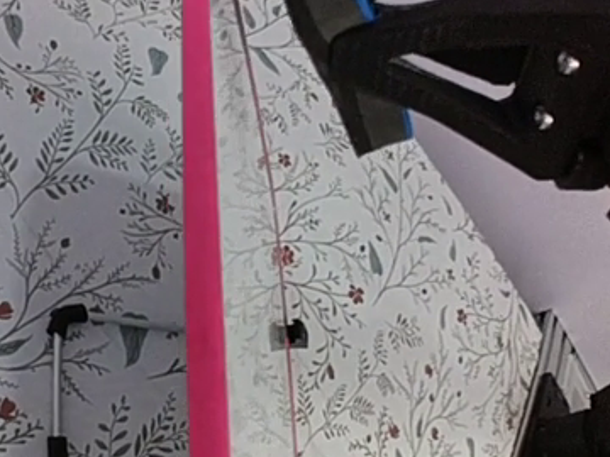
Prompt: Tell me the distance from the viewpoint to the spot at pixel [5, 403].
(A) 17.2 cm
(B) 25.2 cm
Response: B

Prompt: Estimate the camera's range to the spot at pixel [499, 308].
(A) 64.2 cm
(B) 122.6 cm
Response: A

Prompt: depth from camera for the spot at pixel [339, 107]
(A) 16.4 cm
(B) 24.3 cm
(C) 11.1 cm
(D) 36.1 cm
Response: A

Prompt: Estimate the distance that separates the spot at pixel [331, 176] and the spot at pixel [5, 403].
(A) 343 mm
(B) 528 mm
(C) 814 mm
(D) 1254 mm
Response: A

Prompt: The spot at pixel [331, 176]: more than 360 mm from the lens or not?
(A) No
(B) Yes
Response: B

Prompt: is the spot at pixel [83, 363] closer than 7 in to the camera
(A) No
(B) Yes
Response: A

